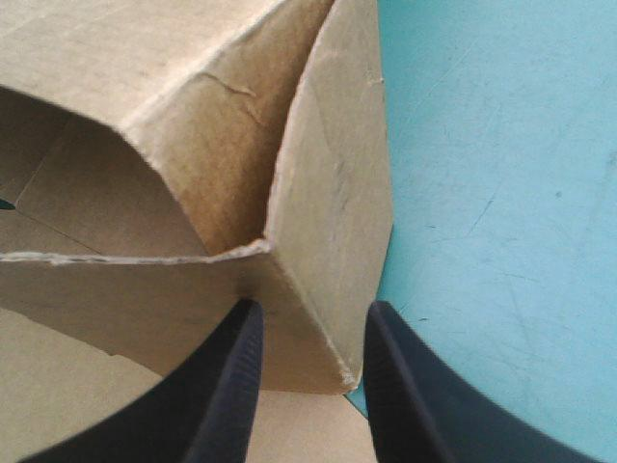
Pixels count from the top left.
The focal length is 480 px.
EE vertical move in image to aim at the box at <192, 115>	up
the box at <192, 115> left/right of gripper	left
lens-to-box at <192, 115> distance (centimetres)	11
